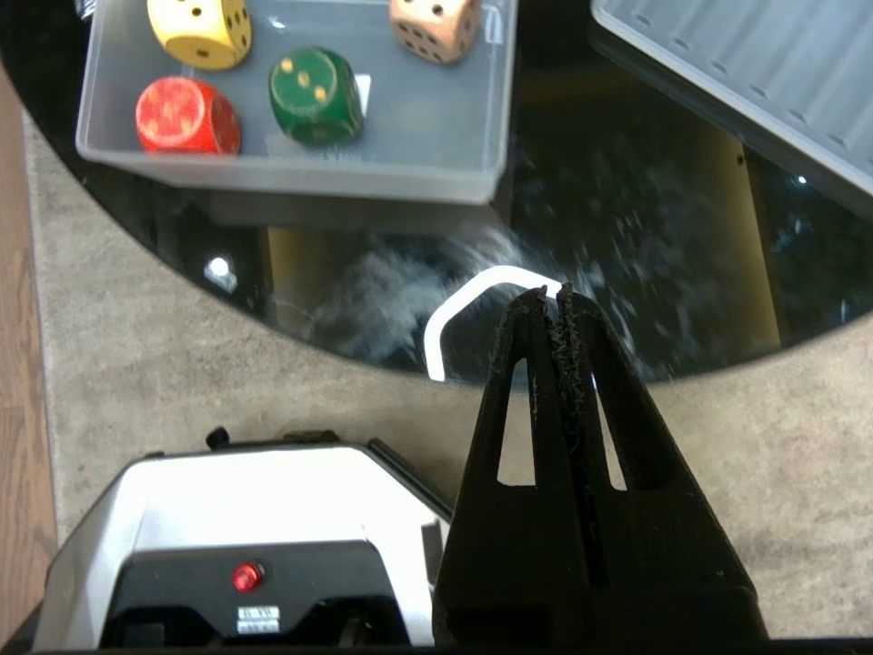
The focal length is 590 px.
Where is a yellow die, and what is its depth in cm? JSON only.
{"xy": [200, 25], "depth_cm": 41.0}
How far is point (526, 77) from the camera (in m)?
0.421
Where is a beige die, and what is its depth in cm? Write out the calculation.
Position in the image: (435, 44)
Edge pixels: (394, 32), (477, 32)
Size in pixels = 477 - 394 = 83 px
Physical size: about 6.0 cm
Depth = focal length * physical size / size in pixels = 590 * 6.0 / 83 = 42.7 cm
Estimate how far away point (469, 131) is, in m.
0.438
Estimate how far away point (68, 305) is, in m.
0.884
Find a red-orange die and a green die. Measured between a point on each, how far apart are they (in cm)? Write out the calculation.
Red-orange die: at (185, 115), depth: about 39.6 cm
Green die: at (314, 94), depth: about 40.2 cm
Gap across the image: about 8.8 cm
Depth gap = 40.2 - 39.6 = 0.6 cm
Total distance = sqrt(gap across the image^2 + depth gap^2) = sqrt(8.8^2 + 0.6^2) = 8.8 cm
